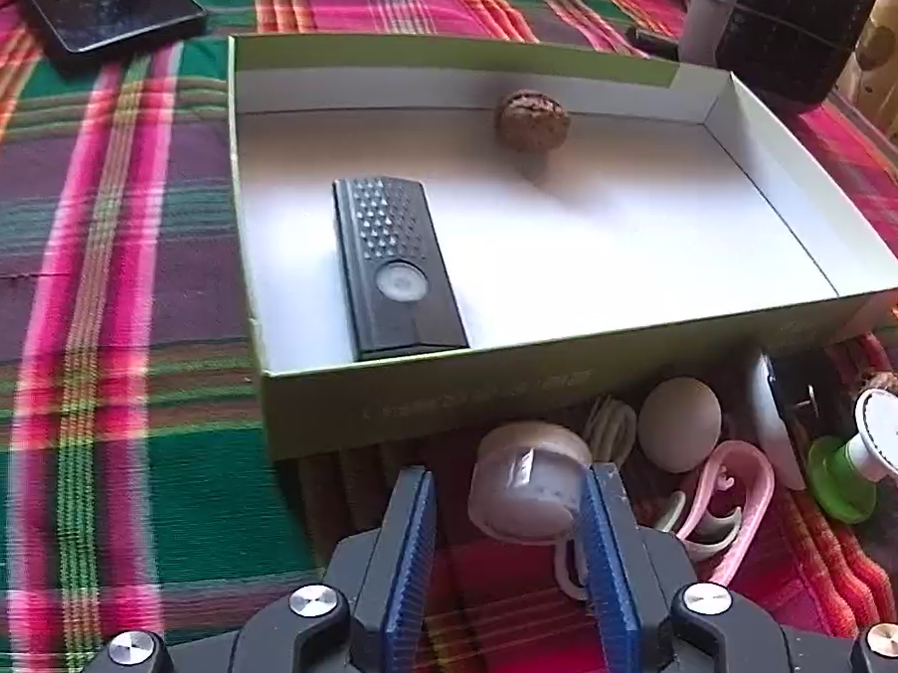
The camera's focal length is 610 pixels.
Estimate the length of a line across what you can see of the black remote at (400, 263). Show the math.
Physical span ~ 2.6 cm
Opposite edges: (344, 273), (440, 256)
Span in the image = sqrt((440 - 344)**2 + (273 - 256)**2) = 97 px
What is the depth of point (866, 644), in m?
0.063
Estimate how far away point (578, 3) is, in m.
0.398
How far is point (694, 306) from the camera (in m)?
0.213
